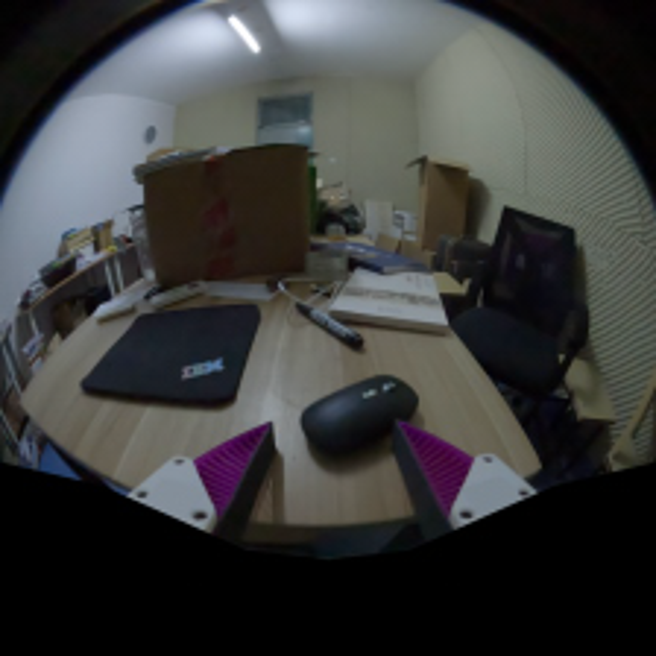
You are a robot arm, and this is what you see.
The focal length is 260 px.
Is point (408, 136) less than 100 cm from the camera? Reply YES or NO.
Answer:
NO
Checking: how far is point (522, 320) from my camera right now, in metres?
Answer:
Depth: 0.892 m.
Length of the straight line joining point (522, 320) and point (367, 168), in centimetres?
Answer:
Around 315.9 cm, point to point.
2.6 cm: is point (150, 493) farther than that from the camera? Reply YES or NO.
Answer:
YES
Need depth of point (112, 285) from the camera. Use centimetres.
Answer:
Somewhere near 178.5 cm.
